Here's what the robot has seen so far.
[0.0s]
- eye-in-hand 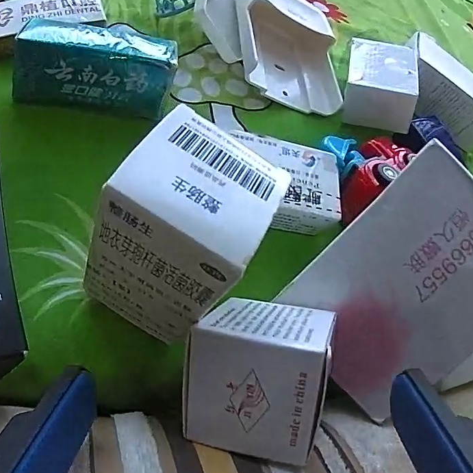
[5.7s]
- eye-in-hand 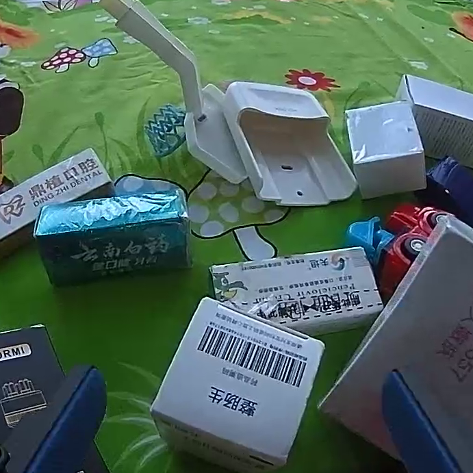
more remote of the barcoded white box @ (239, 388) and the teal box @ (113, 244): teal box
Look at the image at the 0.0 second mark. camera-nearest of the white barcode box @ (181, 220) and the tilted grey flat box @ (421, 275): white barcode box
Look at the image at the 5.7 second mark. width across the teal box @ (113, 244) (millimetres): 36
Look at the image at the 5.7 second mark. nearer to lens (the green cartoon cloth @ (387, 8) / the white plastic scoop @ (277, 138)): white plastic scoop
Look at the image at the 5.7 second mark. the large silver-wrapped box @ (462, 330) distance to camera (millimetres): 130
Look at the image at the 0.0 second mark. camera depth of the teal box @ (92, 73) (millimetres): 153
